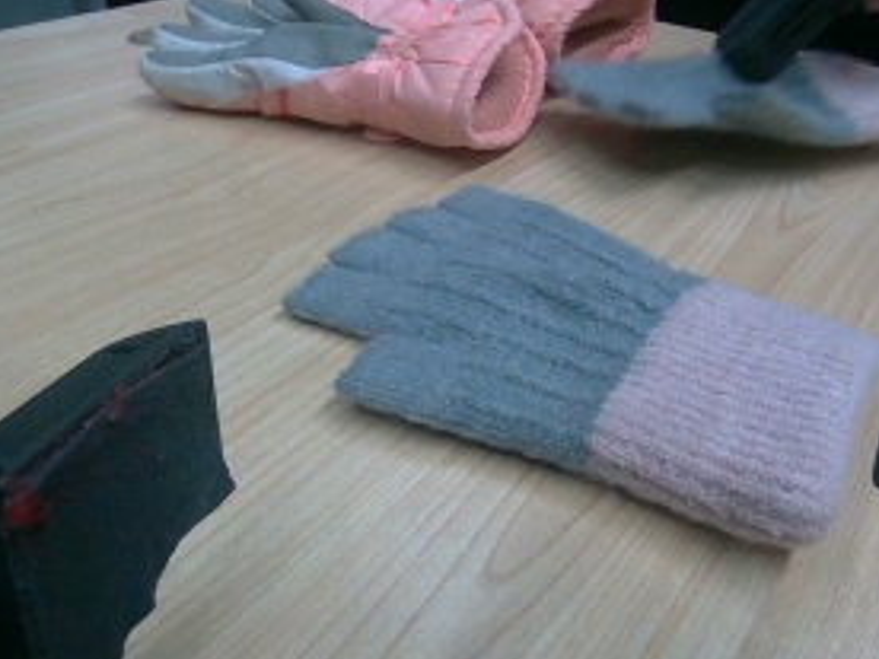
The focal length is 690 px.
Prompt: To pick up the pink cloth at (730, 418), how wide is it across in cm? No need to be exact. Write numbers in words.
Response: five centimetres

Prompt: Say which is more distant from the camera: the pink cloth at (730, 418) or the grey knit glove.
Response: the grey knit glove

